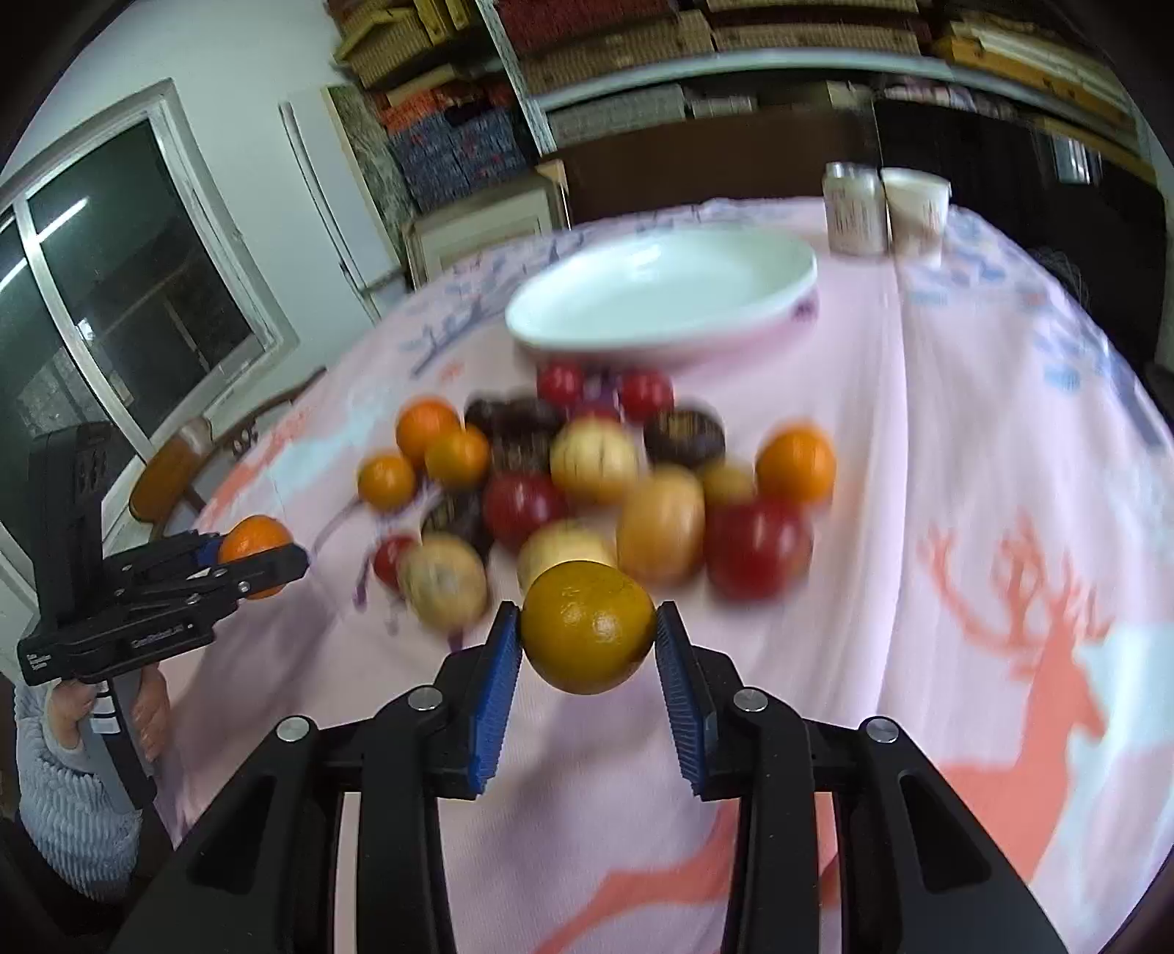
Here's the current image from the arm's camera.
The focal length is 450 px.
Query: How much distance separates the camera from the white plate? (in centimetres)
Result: 35.6 centimetres
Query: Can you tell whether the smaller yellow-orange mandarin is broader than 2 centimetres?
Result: yes
